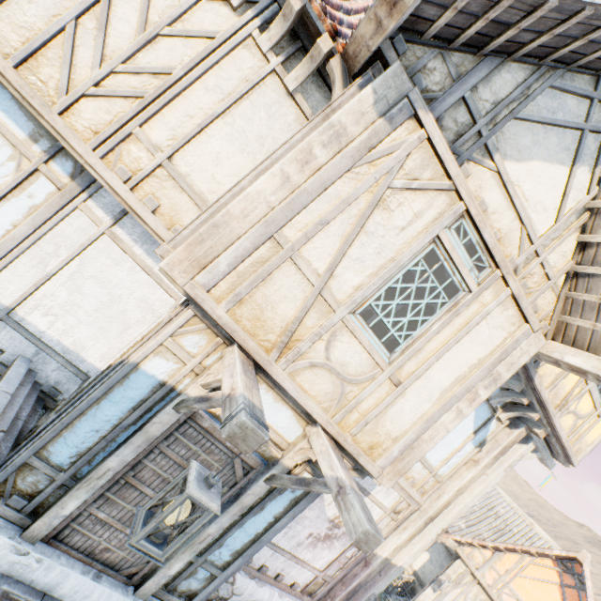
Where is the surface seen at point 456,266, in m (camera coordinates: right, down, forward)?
(1.83, -0.40, 3.52)

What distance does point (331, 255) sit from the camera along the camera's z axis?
316cm

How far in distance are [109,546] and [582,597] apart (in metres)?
13.2

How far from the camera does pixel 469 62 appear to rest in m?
3.27

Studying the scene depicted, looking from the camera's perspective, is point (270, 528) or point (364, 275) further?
point (270, 528)

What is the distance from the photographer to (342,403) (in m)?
3.60

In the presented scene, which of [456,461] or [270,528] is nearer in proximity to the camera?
[270,528]

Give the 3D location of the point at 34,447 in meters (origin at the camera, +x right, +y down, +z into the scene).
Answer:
(-2.68, 1.48, 3.02)

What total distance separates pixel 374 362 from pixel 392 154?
2.30 meters

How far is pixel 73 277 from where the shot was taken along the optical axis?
13.7ft

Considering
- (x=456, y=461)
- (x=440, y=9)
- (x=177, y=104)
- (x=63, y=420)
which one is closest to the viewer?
(x=440, y=9)

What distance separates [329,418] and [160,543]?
78.8 inches

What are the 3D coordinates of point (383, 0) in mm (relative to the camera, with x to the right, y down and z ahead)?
(695, -2510, 2514)

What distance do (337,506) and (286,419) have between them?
118 centimetres

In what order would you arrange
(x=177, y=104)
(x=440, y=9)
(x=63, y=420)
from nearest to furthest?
(x=440, y=9)
(x=63, y=420)
(x=177, y=104)

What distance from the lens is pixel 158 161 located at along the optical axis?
11.7 feet

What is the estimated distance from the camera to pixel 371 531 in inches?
95.7

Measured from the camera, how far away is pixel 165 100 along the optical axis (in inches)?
136

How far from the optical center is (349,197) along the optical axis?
9.95ft

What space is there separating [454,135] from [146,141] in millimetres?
3549

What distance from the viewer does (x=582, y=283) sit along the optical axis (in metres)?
4.12

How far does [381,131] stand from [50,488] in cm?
500
